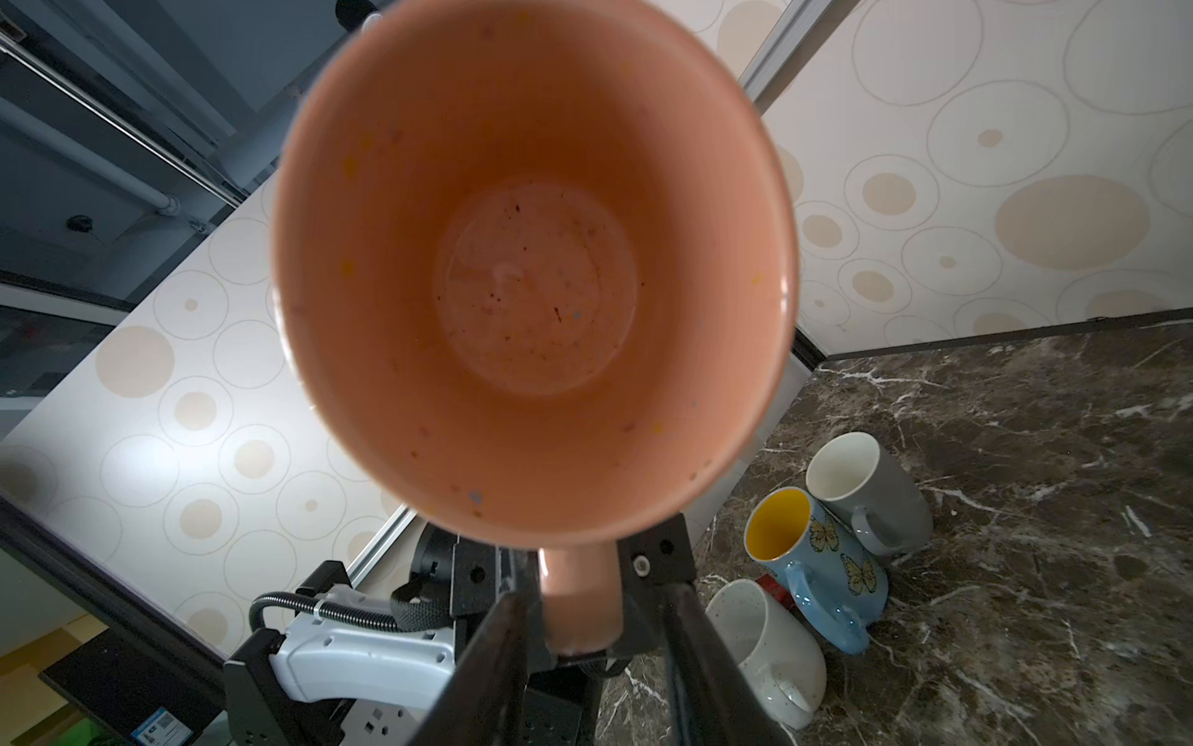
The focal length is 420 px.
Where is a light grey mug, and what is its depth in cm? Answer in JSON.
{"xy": [865, 492], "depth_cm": 38.8}
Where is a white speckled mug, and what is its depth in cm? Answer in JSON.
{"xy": [768, 645], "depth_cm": 37.8}
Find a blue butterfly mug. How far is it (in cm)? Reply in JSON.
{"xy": [821, 561], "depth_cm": 38.8}
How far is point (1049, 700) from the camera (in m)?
0.279
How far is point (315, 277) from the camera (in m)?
0.070
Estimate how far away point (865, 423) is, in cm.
59.0
